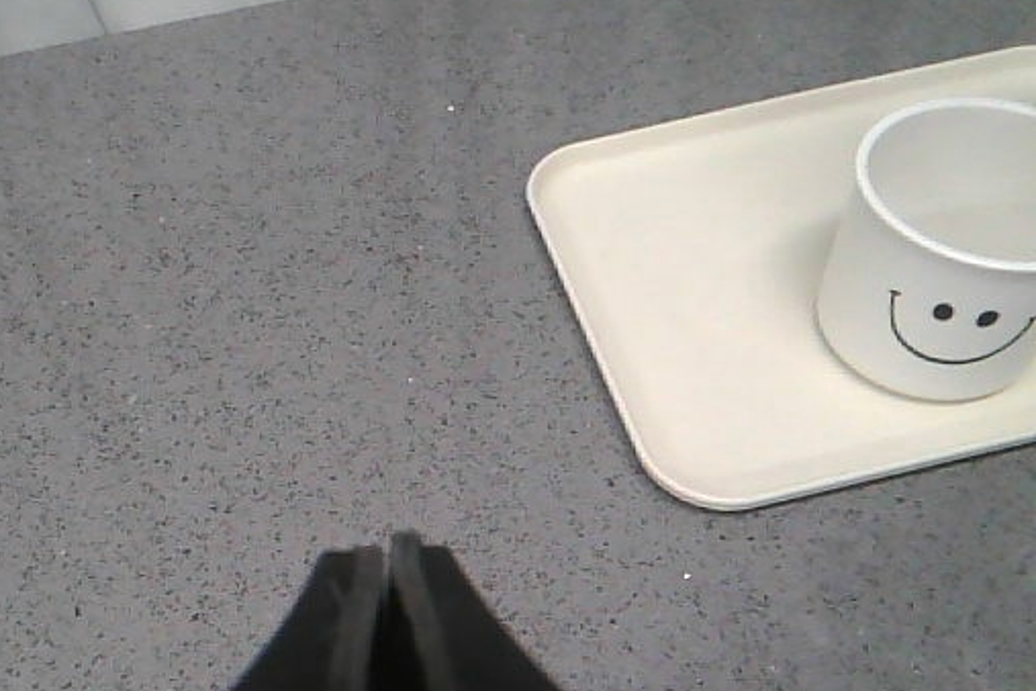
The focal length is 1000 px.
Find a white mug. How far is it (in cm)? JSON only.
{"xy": [928, 279], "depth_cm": 36.9}
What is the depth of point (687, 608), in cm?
37.9
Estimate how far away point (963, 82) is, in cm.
52.8
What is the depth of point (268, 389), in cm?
46.1
